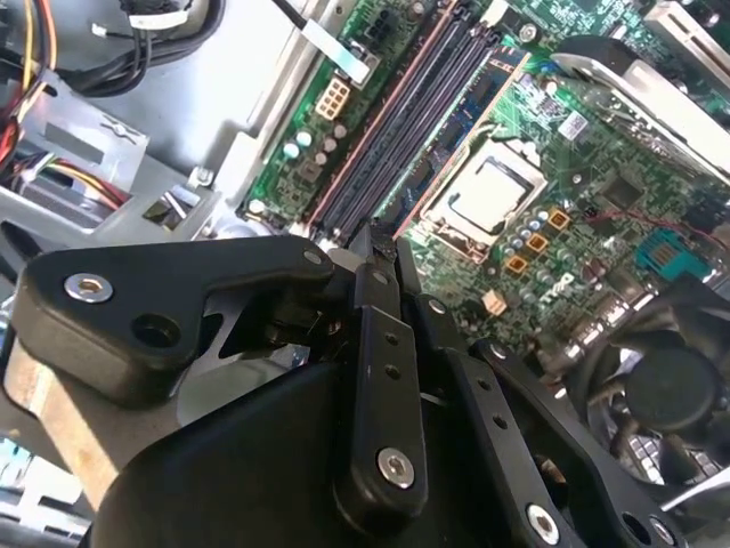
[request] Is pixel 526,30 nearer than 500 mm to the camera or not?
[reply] Yep.
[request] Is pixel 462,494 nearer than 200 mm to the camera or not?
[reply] Yep.
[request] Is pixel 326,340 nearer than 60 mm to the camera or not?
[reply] Nope.
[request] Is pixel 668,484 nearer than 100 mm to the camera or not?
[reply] Nope.
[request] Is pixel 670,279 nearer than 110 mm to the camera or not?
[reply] Nope.
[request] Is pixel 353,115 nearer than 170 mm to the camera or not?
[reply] Nope.
